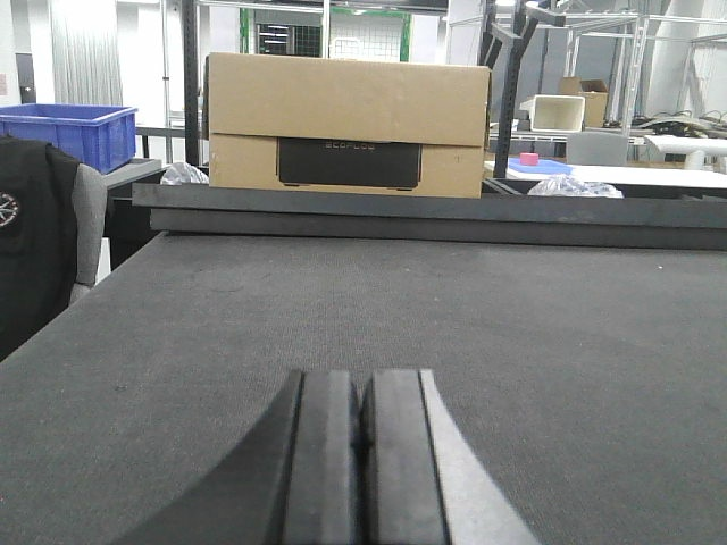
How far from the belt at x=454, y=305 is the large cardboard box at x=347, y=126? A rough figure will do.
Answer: approximately 0.42 m
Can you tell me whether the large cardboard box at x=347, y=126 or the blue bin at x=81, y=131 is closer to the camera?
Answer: the large cardboard box
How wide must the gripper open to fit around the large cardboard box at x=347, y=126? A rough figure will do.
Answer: approximately 0.22 m
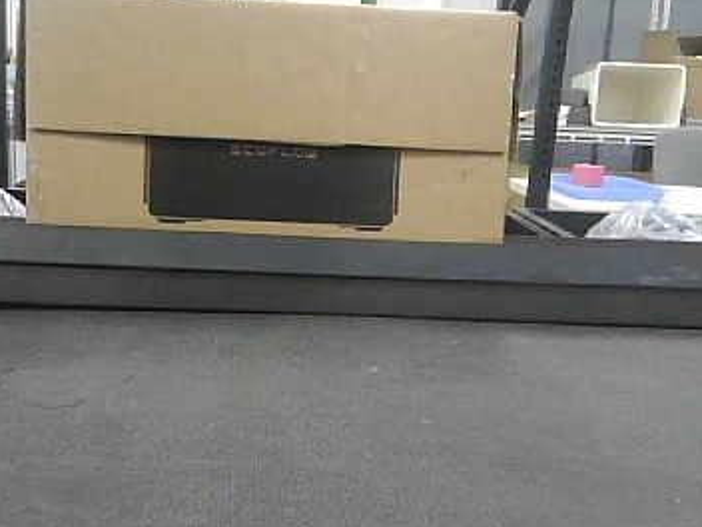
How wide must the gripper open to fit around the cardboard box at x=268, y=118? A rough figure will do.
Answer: approximately 0.22 m
